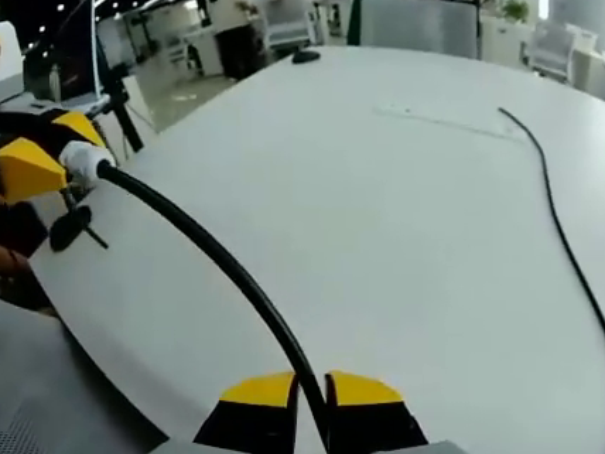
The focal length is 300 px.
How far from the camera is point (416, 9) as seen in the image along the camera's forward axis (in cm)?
82.6

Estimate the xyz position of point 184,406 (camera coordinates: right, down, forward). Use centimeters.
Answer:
(-9.9, 15.1, 20.4)

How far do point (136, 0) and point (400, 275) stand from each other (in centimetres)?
617.4

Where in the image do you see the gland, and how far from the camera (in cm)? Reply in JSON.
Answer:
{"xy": [86, 160], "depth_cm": 11.1}

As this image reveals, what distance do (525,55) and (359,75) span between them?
2906mm

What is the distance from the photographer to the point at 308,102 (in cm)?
60.3

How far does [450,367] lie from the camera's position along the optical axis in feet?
0.653

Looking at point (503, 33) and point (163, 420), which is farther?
point (503, 33)

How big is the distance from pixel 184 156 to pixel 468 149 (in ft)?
1.609

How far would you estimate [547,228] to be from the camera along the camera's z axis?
0.273 metres

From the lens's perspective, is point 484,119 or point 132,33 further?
point 132,33

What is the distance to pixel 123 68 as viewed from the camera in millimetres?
3829

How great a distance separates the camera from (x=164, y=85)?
3836 millimetres

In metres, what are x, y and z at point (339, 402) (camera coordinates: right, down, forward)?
(0.011, 0.053, 0.079)

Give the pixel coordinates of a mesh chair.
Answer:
(20, 444)

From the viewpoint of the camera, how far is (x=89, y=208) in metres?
0.448

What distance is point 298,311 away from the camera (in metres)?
0.260

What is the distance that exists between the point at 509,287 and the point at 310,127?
408 mm

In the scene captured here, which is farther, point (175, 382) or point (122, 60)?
point (122, 60)
